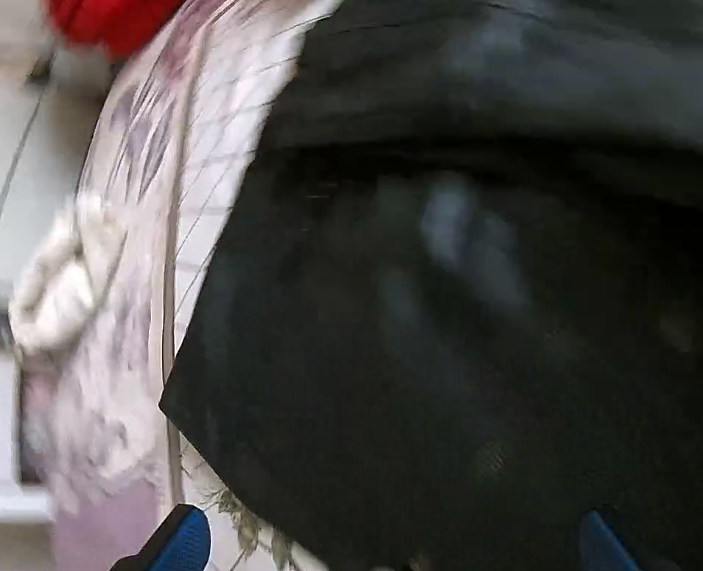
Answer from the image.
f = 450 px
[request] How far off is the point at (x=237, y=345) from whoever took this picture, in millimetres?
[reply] 293 millimetres
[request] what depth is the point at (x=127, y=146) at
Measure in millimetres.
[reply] 726 millimetres
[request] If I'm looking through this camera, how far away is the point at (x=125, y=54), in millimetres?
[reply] 1009 millimetres
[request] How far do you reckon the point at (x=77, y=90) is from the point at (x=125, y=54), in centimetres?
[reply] 82.7 centimetres
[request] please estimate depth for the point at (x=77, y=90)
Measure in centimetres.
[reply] 156.5 centimetres
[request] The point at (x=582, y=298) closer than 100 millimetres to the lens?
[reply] nope
